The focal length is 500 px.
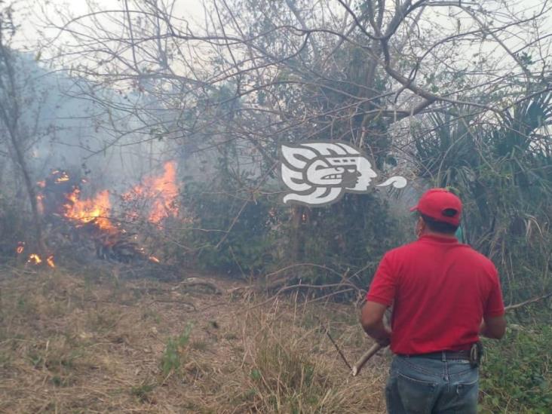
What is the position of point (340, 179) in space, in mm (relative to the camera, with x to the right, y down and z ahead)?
(868, -365, 6691)

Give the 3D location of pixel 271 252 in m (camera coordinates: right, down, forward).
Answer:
(-0.08, 0.74, 8.10)

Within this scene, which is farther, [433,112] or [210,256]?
[210,256]

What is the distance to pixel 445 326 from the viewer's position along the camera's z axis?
93.1 inches

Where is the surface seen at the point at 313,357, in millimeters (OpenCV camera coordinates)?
(312, 1255, 4160)

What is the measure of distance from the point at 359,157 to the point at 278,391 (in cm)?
376

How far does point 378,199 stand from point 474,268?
17.4 ft

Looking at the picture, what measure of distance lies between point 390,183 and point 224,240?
3292 millimetres

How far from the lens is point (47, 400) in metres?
3.79

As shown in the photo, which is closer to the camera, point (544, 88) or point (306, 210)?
point (544, 88)

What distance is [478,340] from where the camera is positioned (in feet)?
8.07

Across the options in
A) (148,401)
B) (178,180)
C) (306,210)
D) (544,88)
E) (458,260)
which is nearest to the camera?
(458,260)

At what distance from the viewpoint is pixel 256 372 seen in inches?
152

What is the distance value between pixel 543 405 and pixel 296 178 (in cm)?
388

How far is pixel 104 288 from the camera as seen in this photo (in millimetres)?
7156

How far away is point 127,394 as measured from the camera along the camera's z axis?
159 inches

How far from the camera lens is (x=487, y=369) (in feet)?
14.0

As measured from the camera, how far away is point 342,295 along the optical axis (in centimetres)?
727

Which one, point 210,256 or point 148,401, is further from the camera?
point 210,256

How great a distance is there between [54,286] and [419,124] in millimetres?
5450

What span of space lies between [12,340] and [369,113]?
513 cm

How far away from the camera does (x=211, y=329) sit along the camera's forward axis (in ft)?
18.9

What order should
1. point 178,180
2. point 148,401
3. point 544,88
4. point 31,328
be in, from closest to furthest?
1. point 148,401
2. point 31,328
3. point 544,88
4. point 178,180
